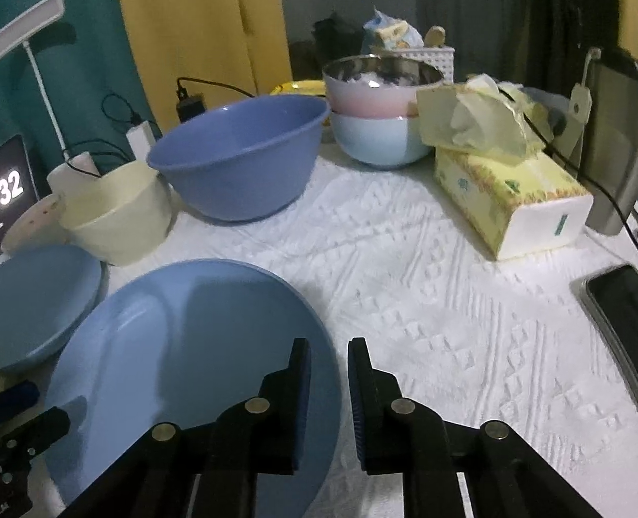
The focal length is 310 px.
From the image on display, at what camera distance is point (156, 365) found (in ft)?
0.564

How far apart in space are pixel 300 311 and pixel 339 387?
0.163 feet

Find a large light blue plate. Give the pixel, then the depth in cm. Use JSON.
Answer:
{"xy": [182, 364], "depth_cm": 17.2}

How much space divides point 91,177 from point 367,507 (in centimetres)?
52.7

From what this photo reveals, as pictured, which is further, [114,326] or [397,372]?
[114,326]

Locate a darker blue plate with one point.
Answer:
(22, 309)

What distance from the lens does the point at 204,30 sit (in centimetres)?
31.8

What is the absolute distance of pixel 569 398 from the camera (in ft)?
0.378

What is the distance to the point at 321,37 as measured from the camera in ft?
1.879

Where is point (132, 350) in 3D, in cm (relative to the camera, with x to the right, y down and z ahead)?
(-12.9, 6.2, 17.9)

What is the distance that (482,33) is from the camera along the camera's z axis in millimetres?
717

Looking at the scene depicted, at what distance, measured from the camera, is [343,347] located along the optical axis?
6.72 inches

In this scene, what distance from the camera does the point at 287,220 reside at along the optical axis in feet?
0.877

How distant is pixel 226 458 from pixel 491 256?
211 millimetres

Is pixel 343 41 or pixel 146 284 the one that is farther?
pixel 343 41

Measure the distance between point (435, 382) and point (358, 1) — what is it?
2.467 ft

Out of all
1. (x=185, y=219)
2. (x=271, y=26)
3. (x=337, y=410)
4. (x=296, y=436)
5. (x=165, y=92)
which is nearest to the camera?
(x=296, y=436)

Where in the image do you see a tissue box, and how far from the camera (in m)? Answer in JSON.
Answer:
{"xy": [508, 189], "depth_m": 0.171}

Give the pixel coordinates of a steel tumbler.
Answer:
(628, 149)

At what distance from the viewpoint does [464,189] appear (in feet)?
0.720

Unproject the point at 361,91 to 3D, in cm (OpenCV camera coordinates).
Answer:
(3.5, -14.1, 23.1)
